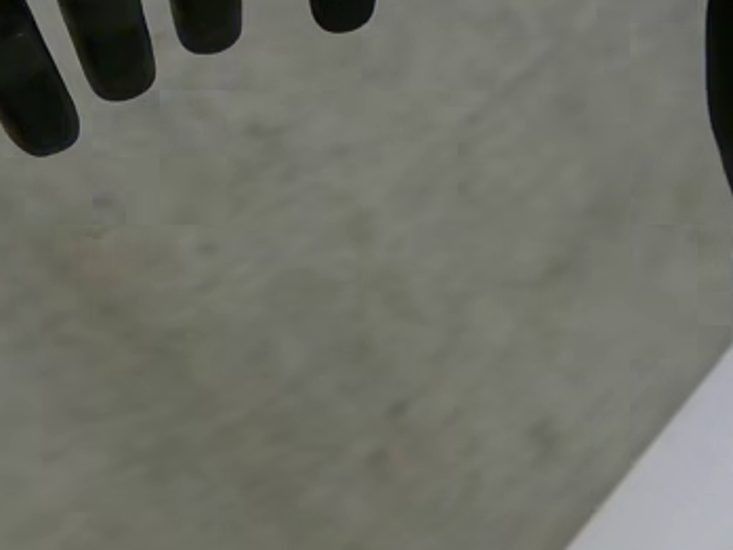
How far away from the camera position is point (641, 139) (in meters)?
0.759

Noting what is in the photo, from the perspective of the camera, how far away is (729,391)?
0.641 metres

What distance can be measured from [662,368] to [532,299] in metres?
0.131

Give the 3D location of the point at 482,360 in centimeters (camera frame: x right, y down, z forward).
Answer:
(9.1, 6.8, 65.0)

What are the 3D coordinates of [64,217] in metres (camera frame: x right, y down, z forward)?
(-0.214, -0.040, 0.587)

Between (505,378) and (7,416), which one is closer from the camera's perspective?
(7,416)

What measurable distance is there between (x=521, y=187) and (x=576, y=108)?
0.102 meters

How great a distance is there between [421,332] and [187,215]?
0.649 feet

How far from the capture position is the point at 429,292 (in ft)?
2.145

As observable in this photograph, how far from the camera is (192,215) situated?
2.019ft

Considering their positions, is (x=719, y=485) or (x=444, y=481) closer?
(x=719, y=485)

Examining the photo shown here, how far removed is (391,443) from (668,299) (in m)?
0.288

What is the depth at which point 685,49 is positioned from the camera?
80.6 cm

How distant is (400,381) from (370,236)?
117 mm

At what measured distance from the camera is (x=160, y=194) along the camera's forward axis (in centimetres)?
61.3

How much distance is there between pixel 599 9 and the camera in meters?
0.787

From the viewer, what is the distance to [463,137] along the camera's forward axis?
2.309 feet

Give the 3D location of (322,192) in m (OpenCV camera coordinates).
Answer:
(-0.034, -0.064, 0.651)

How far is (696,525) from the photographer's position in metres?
0.500

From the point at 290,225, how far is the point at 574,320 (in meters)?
0.247
